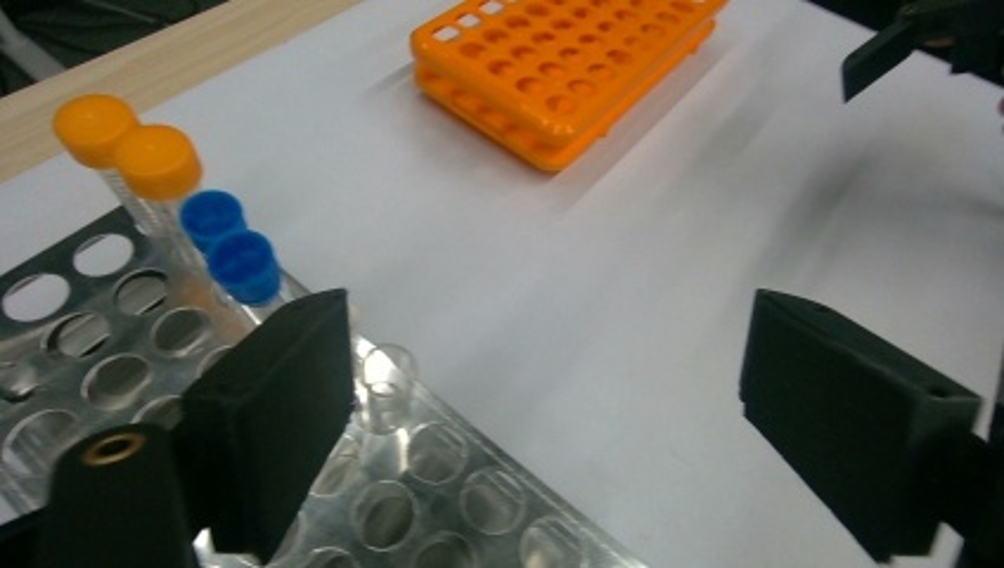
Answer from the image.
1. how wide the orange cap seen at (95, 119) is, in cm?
1.9 cm.
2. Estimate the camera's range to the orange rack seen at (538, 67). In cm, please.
31.3 cm.
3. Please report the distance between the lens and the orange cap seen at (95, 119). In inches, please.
5.9 in.
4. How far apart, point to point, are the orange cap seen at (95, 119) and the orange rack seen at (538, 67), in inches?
9.2 in.
